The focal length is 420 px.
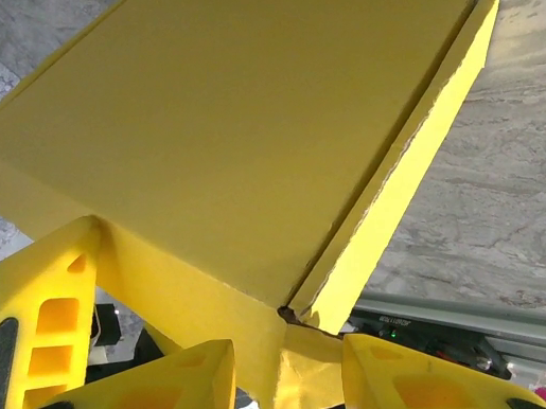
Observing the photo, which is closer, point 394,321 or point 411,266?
point 411,266

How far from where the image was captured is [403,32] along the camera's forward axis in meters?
0.141

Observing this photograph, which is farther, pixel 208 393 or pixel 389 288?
pixel 389 288

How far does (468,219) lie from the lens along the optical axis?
9.76 inches

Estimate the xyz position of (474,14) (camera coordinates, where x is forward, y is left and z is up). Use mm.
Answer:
(139, -69, 65)

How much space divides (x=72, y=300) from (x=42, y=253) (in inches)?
0.65

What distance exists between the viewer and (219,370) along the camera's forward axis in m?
0.078

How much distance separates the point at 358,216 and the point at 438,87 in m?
0.051

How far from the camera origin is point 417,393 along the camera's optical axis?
0.072 m

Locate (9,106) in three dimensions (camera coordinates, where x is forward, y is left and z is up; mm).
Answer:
(191, 121, 45)

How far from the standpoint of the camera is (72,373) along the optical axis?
12.2 cm

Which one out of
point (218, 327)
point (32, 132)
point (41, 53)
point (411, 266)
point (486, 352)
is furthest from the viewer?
point (41, 53)

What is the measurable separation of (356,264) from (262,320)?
32 millimetres

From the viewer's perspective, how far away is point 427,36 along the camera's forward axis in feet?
0.446

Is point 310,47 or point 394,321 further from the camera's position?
point 394,321

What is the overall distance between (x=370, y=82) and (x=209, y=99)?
0.192 ft

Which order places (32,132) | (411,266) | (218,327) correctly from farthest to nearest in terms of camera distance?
(411,266)
(32,132)
(218,327)

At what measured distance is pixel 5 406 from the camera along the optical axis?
0.359 ft

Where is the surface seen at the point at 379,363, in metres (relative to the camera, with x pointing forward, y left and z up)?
(0.075, -0.019, -0.029)

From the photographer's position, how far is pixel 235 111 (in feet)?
0.470

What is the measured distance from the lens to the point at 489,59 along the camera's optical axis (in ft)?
0.529

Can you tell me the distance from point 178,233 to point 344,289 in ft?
0.162

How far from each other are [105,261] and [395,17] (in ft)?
0.438
